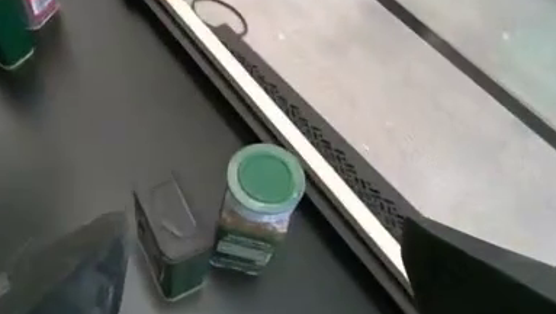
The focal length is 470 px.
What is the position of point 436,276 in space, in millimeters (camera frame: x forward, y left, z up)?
(95, -30, -23)

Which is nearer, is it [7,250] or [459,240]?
[459,240]

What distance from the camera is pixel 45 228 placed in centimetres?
33.1

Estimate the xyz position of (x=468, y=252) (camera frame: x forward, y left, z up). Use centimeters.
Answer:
(8.7, -3.3, -1.7)

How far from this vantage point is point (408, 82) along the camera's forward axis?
172.9 centimetres

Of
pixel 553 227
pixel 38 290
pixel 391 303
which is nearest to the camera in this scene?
pixel 38 290

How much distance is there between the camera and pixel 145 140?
38.9 centimetres

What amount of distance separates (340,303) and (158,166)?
177 mm

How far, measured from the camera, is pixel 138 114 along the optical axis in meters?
0.40

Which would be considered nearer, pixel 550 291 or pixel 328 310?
pixel 550 291

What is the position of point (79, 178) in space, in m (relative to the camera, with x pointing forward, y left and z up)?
(0.358, 0.159, -0.017)

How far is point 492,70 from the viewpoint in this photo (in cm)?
185.0

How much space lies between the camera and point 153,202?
26.9 centimetres

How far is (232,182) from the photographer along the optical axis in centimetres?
26.1

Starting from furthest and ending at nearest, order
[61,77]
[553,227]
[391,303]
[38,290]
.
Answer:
1. [553,227]
2. [61,77]
3. [391,303]
4. [38,290]

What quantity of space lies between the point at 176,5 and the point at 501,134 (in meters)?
1.49

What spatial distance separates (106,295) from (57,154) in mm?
314

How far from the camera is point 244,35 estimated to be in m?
1.71

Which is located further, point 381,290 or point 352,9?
point 352,9

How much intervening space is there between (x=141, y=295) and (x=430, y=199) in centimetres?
126.2

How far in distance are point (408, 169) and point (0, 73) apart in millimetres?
1295

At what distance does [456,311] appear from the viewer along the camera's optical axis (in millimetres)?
89

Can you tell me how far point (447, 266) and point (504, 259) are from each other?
0.01m
